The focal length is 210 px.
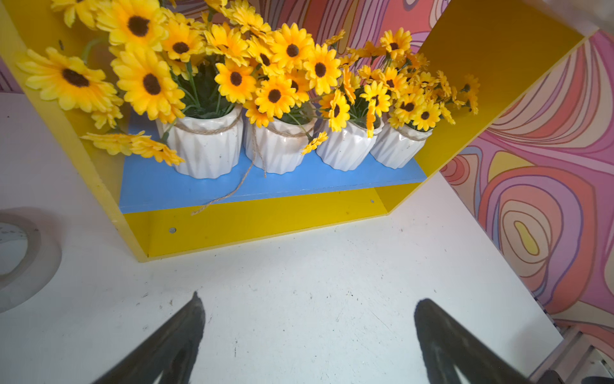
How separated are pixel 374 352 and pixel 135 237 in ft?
1.267

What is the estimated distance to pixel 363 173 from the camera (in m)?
0.374

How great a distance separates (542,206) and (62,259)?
101.4 centimetres

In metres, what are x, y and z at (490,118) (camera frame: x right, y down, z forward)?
(0.289, -0.104, 0.340)

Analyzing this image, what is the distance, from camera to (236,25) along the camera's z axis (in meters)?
0.179

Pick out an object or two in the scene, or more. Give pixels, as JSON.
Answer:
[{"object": "tape roll", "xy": [19, 256]}]

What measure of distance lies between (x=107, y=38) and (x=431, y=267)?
60.7cm

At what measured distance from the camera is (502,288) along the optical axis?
0.533 meters

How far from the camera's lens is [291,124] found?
0.252m

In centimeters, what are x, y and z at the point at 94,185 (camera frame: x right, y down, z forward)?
(-18.3, -0.3, 18.3)

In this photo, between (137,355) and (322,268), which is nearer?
(137,355)

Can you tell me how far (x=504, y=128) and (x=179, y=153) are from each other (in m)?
0.856

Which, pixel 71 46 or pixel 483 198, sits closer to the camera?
pixel 71 46

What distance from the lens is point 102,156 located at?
7.35 inches

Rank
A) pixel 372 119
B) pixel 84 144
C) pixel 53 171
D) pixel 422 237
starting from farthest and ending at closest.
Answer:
pixel 422 237 → pixel 53 171 → pixel 372 119 → pixel 84 144

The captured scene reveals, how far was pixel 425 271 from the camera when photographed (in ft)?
1.577

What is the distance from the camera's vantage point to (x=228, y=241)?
365mm

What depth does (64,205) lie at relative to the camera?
1.055 feet
